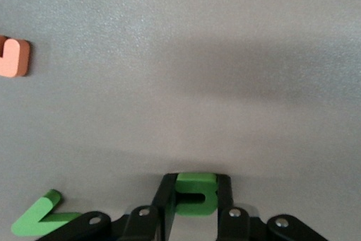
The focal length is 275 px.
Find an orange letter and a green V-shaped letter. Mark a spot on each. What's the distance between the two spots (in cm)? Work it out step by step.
Orange letter: pixel (6, 55), depth ~ 14.0 cm
Green V-shaped letter: pixel (42, 217), depth ~ 15.6 cm
Gap across the image ~ 9.1 cm
Depth gap = 15.6 - 14.0 = 1.6 cm
Total distance = sqrt(gap across the image**2 + depth gap**2) = sqrt(9.1**2 + 1.6**2) = 9.2 cm
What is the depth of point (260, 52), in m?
0.14
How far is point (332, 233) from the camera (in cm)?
16.4
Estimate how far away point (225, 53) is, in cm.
14.5
